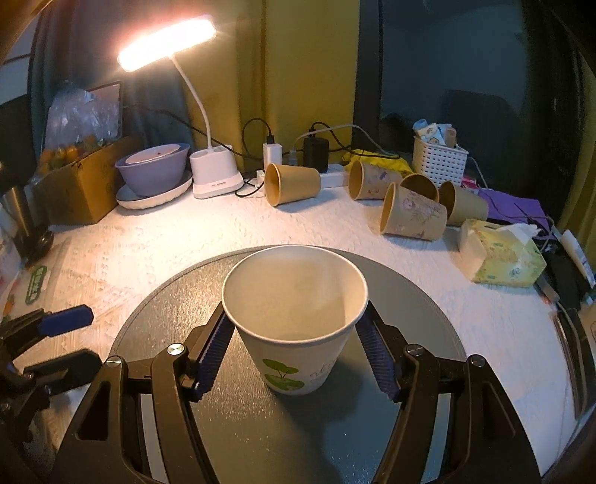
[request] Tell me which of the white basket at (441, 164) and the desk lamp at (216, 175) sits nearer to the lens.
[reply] the white basket
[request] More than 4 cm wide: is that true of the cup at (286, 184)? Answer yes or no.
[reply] yes
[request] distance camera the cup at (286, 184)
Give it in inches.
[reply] 13.4 in
